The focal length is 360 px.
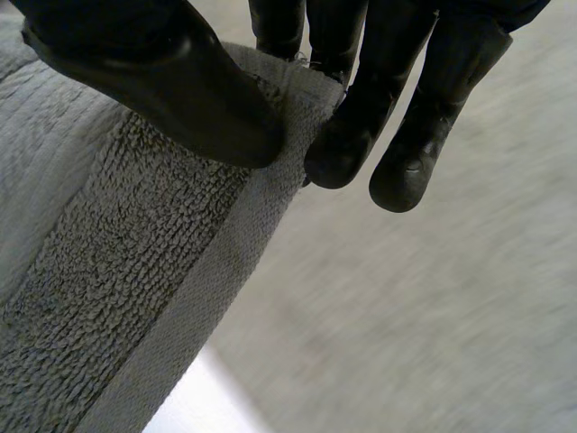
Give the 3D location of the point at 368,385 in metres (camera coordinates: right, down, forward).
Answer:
(0.128, 0.265, 0.545)

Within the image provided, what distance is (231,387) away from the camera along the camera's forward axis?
0.583m

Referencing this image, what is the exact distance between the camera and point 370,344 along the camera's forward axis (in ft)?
1.808

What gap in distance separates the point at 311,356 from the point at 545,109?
527 millimetres

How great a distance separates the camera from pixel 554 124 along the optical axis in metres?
0.533

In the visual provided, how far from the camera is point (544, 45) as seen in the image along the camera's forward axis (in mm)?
546

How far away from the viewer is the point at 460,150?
1.825 ft

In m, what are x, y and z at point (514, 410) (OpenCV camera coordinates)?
(0.327, 0.282, 0.503)

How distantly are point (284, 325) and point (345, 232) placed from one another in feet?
0.594

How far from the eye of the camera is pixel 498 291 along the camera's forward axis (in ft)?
1.719

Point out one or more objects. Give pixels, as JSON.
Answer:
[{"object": "towel", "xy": [136, 298]}]

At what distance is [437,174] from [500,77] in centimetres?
18.2

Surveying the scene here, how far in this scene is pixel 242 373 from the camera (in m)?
0.583

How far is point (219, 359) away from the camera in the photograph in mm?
592

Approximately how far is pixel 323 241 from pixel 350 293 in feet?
0.306
